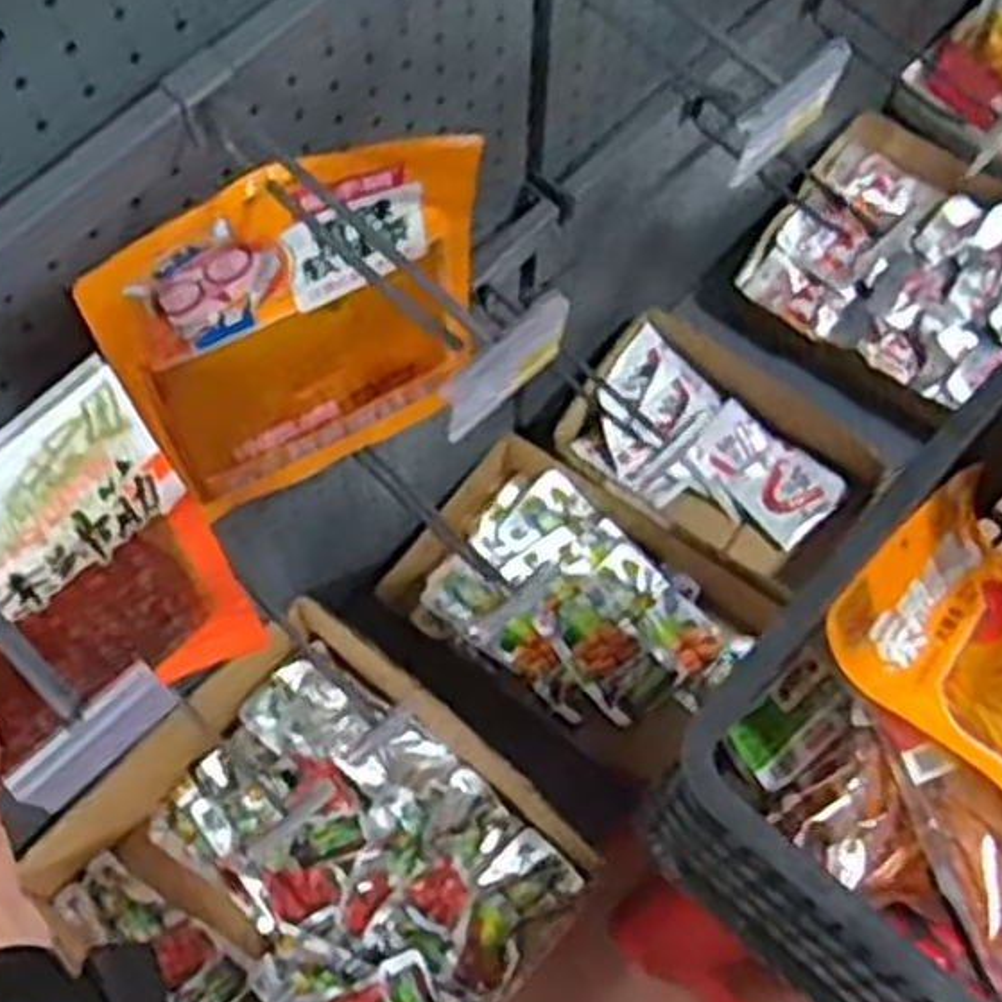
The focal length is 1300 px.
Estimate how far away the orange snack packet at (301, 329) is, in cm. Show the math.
Endpoints: (94, 342), (484, 146)
True size ≈ 22.9 cm
Size in the image = sqrt((484 - 94)^2 + (342 - 146)^2) = 436 px
Distance from the camera = focal length * true size / size in the image = 1300 * 22.9 / 436 = 68.3 cm
